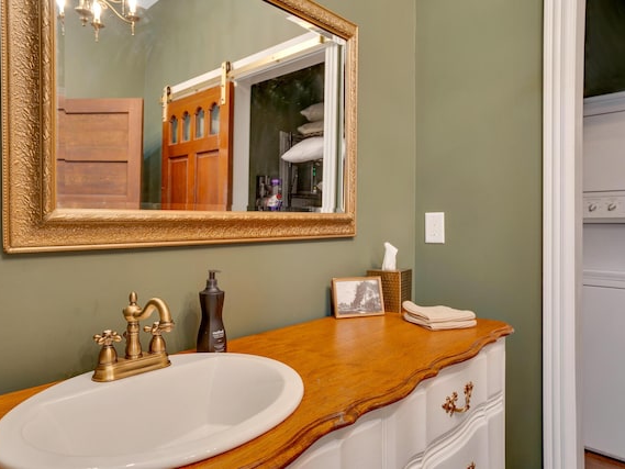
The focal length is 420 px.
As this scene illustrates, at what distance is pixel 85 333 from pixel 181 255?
27cm

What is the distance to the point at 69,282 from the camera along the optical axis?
852 mm

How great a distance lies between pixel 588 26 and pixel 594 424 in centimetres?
217

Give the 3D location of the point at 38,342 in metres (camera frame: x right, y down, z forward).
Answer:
(-0.54, 0.21, 0.82)

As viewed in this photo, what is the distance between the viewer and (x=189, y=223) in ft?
3.38

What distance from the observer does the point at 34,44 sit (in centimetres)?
78

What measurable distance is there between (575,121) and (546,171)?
0.18 metres

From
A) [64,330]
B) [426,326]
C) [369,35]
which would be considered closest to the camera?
[64,330]

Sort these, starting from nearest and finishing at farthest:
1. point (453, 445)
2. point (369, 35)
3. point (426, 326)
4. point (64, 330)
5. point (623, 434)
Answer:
point (64, 330), point (453, 445), point (426, 326), point (369, 35), point (623, 434)

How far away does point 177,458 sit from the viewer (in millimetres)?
516

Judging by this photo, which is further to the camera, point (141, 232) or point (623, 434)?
point (623, 434)

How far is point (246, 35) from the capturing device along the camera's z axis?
3.88ft

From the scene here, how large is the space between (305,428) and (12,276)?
0.62 meters

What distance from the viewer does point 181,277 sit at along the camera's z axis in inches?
40.9

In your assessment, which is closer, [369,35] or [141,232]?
[141,232]

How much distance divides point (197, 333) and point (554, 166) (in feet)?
4.11

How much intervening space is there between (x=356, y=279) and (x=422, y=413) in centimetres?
57

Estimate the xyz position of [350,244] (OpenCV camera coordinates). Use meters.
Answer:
(0.14, 0.04, 1.52)

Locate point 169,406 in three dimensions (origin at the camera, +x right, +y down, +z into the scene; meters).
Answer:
(-0.28, 0.34, 0.83)

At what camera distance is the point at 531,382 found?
1485 mm

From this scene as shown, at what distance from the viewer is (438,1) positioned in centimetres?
173

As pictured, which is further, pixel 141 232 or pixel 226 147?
pixel 226 147

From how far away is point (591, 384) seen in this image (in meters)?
2.34
